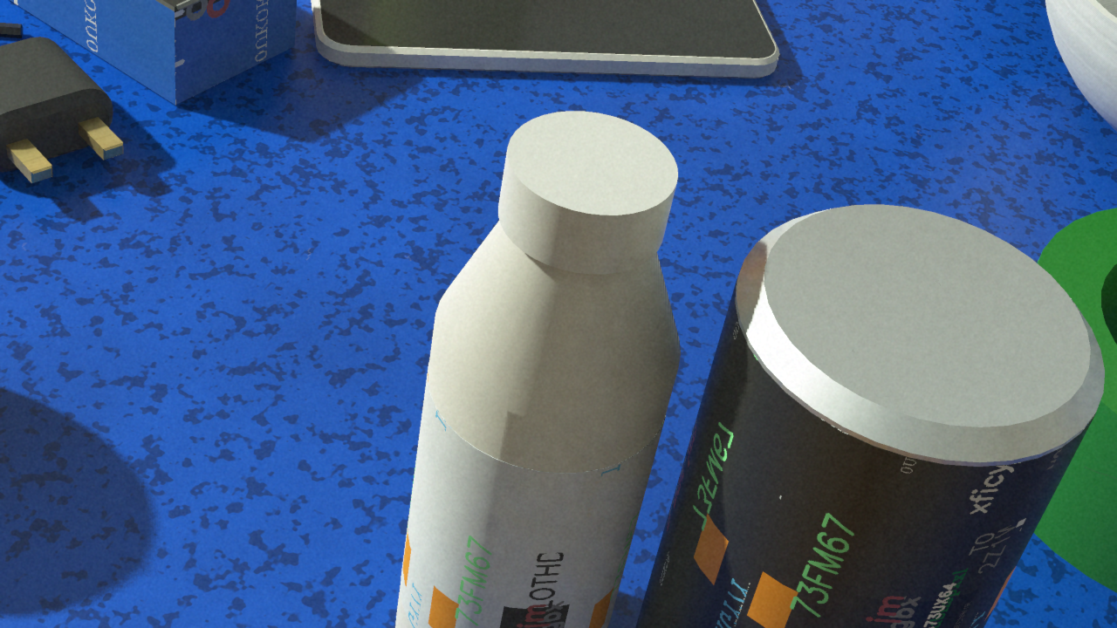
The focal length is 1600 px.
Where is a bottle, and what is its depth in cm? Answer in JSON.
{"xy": [546, 387], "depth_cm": 28.5}
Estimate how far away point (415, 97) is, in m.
0.52
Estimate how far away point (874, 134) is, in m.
0.54
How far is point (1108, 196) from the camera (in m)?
0.54
